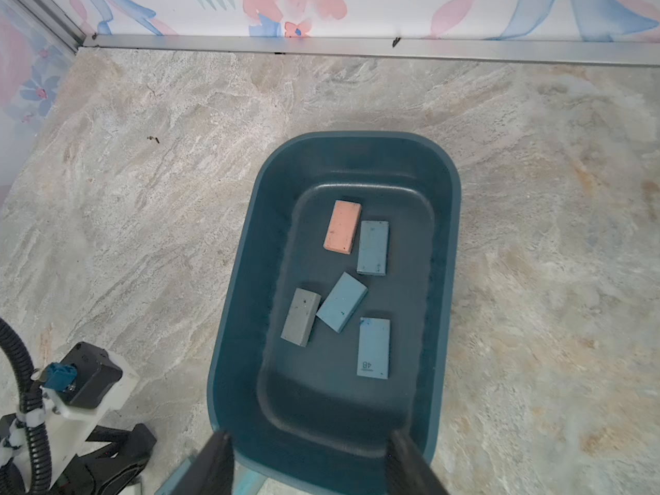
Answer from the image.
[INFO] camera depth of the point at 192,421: 0.318 m
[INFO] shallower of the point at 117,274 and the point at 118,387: the point at 118,387
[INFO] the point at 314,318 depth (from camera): 0.311 m
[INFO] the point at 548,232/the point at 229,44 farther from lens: the point at 229,44
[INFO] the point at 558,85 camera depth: 0.326 m
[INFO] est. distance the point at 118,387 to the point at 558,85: 0.431 m
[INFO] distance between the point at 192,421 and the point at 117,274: 0.184 m
